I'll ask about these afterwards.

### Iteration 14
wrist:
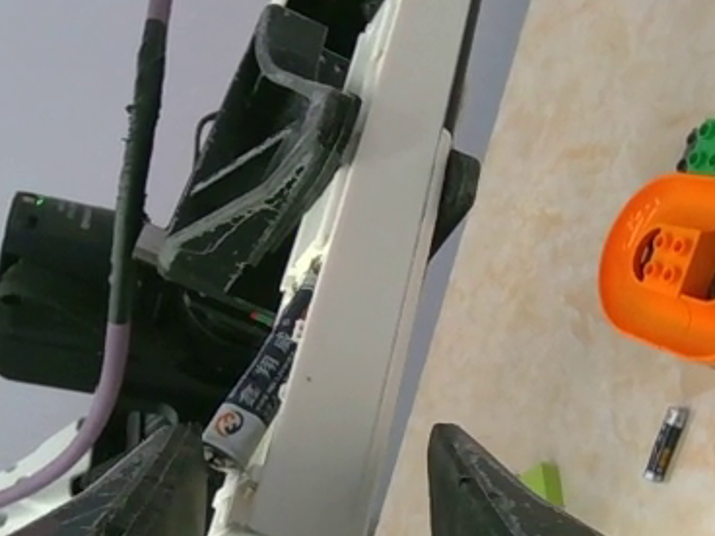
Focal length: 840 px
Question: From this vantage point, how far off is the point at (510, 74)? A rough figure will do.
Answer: The camera is 82 cm from the point at (510, 74).


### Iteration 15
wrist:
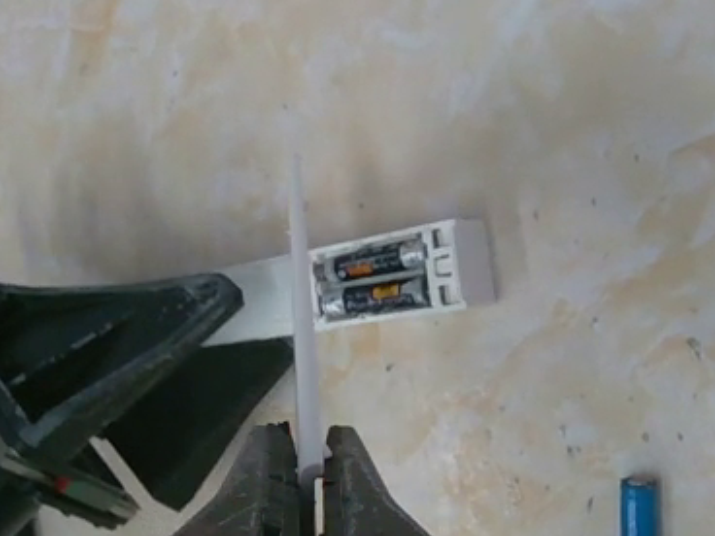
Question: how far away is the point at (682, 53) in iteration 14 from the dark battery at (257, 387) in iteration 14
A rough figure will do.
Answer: Roughly 48 cm.


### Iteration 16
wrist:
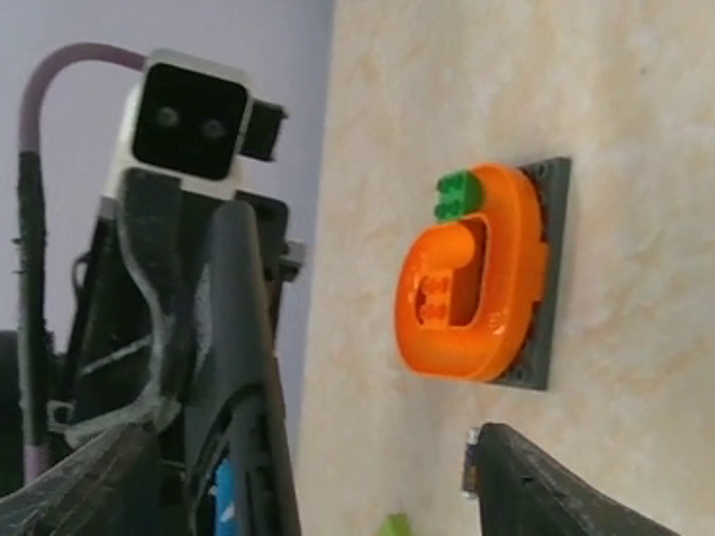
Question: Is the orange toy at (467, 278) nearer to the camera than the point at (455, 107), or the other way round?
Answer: That's the orange toy at (467, 278).

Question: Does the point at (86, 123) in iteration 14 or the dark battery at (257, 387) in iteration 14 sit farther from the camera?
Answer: The point at (86, 123) in iteration 14, I'd say.


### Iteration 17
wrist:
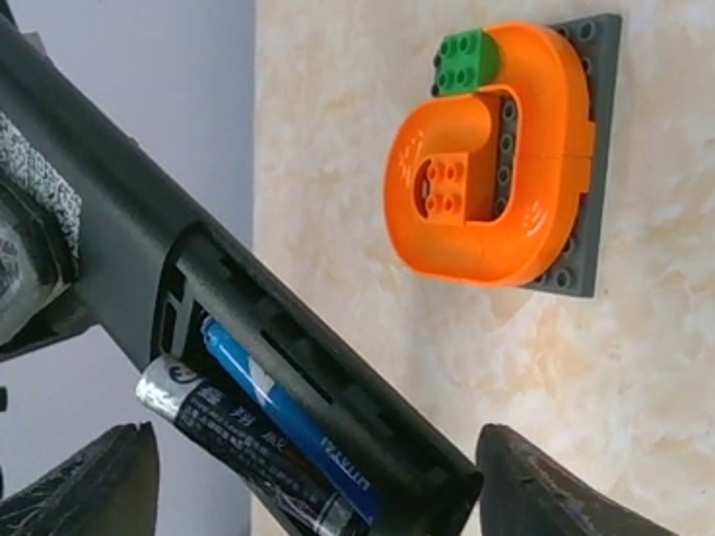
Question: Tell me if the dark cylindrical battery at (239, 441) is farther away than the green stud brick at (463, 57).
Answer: Nope

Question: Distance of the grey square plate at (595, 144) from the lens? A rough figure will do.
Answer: About 39 cm from the camera.

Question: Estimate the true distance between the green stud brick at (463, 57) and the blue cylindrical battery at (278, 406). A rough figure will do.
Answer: About 34 cm apart.

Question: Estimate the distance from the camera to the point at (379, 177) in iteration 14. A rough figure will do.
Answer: I'd say 18 cm.

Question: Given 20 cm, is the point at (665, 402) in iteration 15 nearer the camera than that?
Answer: Nope

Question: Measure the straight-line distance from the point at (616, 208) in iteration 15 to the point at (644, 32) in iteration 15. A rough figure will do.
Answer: Approximately 5 cm.

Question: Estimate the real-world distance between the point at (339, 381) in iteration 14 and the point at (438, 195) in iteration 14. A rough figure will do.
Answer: About 5 cm, straight-line.

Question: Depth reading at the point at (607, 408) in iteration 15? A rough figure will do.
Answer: Approximately 26 cm.

